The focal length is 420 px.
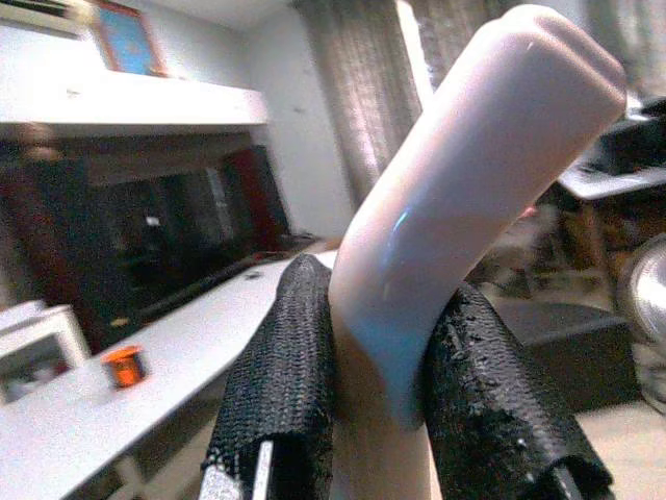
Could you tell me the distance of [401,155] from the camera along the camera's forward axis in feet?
0.243

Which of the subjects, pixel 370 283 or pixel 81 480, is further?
pixel 81 480

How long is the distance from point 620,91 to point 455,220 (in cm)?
3.4

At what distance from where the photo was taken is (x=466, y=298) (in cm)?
7.6

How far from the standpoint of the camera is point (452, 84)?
0.070m

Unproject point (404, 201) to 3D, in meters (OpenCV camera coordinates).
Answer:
(0.012, -0.007, 0.069)

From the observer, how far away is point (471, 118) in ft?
0.217

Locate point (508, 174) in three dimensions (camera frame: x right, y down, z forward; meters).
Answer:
(0.028, -0.011, 0.067)

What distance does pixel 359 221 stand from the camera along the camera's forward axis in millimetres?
76

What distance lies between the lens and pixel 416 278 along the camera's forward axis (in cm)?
6.9

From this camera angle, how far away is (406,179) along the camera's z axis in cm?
7.0

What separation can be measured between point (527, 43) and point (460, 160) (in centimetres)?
2.0

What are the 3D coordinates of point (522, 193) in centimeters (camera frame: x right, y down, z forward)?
(3.1, -0.9, 6.9)

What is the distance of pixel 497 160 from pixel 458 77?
0.016 metres

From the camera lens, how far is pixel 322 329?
7.0 centimetres

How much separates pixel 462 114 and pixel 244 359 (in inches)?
2.03

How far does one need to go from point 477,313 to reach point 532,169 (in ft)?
0.083

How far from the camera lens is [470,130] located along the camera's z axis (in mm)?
66

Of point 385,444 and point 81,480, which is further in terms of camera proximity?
point 81,480
